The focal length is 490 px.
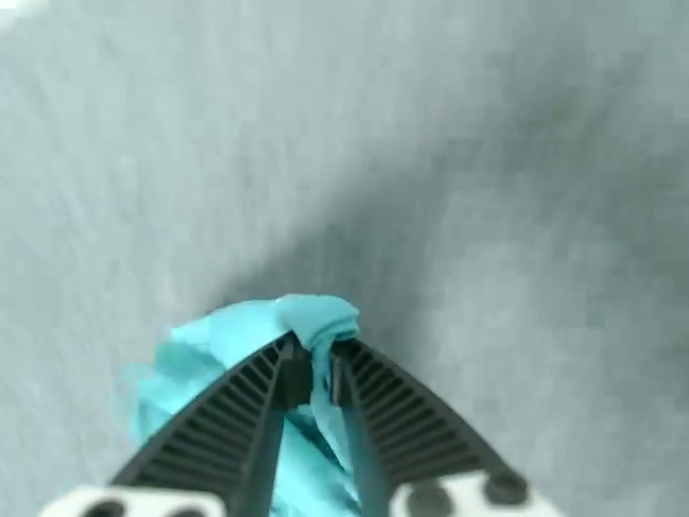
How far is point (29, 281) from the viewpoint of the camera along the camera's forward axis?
0.30 meters

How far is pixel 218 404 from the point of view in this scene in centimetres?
10.0

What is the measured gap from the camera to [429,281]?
0.25 meters

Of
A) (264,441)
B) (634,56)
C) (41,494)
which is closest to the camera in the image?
(264,441)

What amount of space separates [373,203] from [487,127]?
2.62 inches

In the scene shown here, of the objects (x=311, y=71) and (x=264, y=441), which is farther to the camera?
(x=311, y=71)

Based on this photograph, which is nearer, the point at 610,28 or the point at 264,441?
the point at 264,441

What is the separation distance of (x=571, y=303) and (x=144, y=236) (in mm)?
235

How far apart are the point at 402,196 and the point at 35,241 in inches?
8.81

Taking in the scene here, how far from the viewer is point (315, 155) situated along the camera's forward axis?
26.2 cm

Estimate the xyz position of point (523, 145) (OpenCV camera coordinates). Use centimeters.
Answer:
(8.5, -5.4, 23.7)

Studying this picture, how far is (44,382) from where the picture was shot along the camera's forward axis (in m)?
0.30

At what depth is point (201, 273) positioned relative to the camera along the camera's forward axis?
0.924 ft

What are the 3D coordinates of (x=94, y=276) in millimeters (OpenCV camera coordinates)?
(-150, 11, 294)

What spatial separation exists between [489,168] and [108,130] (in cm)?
21.3

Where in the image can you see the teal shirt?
[214, 347]

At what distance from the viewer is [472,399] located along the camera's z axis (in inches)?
9.92

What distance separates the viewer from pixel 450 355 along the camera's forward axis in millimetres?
252
